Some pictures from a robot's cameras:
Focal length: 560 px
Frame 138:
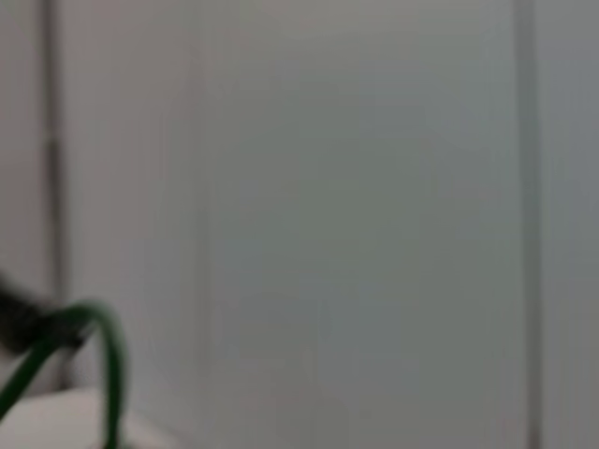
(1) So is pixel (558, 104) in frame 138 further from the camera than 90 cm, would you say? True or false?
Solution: False.
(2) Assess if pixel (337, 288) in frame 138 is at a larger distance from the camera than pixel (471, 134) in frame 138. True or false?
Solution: True.
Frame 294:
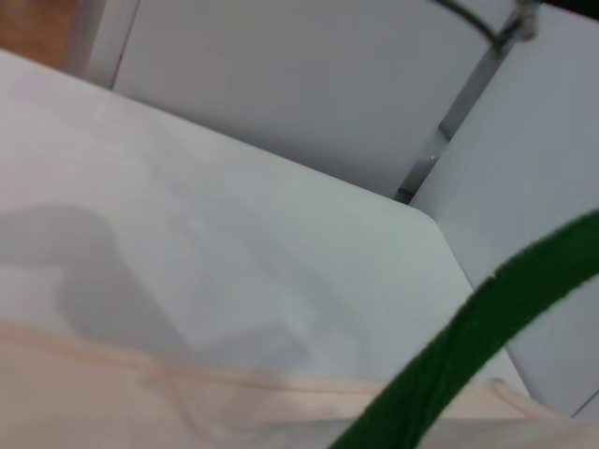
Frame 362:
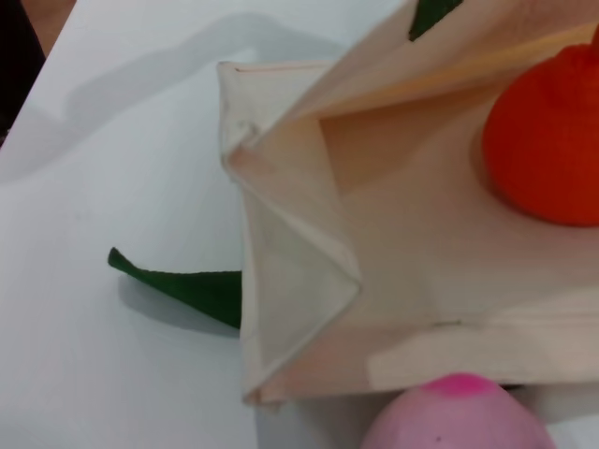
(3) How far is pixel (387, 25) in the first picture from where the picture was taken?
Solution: About 43.8 cm.
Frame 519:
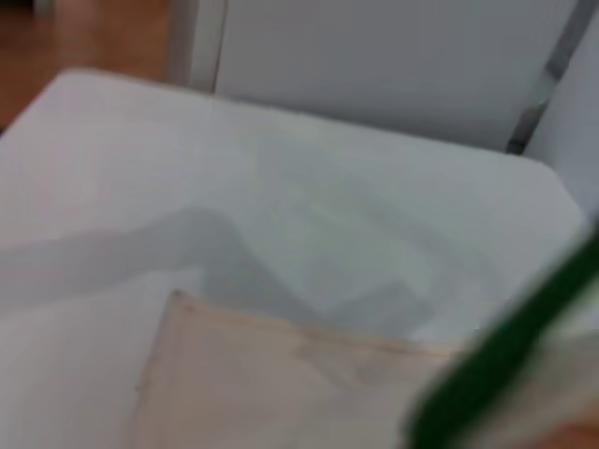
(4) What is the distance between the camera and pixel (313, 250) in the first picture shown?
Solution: About 51.5 cm.
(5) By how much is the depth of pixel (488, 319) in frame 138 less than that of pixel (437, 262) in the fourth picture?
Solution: 6.5 cm.
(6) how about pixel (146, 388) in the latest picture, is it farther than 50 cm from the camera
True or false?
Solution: False.
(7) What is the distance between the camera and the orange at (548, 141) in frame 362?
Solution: About 27.0 cm.
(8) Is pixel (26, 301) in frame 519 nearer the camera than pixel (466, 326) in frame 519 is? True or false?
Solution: True.
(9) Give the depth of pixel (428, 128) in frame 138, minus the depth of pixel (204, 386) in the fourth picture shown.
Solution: 9.8 cm.
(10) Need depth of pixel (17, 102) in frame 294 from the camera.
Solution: About 47.7 cm.
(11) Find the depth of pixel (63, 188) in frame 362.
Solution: About 35.0 cm.
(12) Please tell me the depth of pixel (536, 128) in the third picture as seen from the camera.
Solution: About 27.3 cm.
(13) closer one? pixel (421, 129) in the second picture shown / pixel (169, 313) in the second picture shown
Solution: Pixel (169, 313) in the second picture shown.
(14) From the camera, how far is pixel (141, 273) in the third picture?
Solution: About 29.8 cm.
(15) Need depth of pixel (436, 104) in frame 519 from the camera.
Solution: About 70.9 cm.
